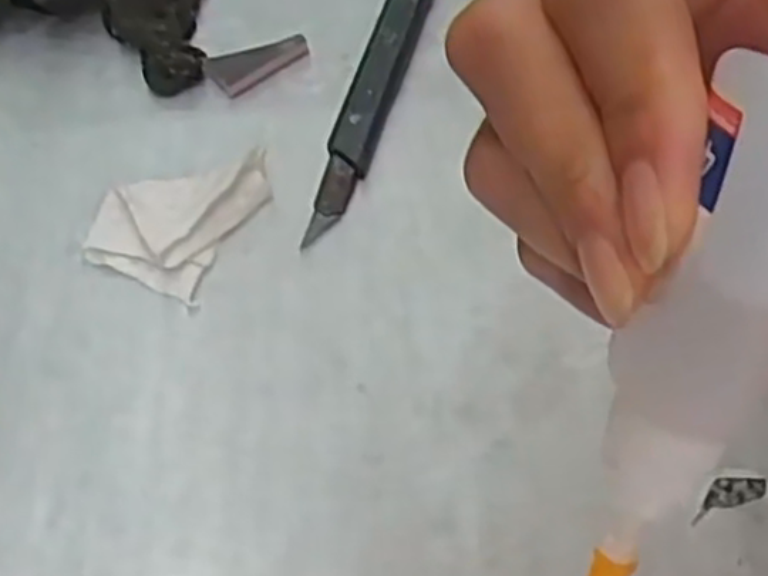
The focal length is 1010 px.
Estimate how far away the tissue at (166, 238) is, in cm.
31.2
